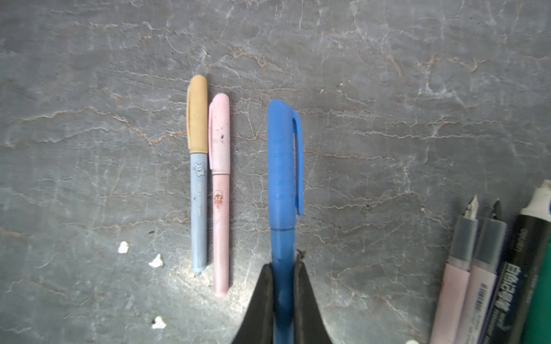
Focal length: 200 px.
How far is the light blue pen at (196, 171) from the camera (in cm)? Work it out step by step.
Actual size ≈ 13.8 cm
Endpoints: (196, 75), (198, 273)
Apparent size = sqrt((198 - 196)^2 + (273 - 75)^2) = 198 px
Distance = focal length * actual size / apparent size = 200 * 13.8 / 198 = 13.9 cm
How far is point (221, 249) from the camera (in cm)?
13.8
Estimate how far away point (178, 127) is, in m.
0.161
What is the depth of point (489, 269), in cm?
12.3
